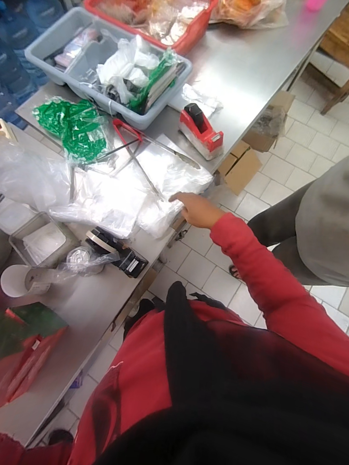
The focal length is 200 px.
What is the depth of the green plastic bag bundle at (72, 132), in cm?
67.5
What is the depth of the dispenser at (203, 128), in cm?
64.0
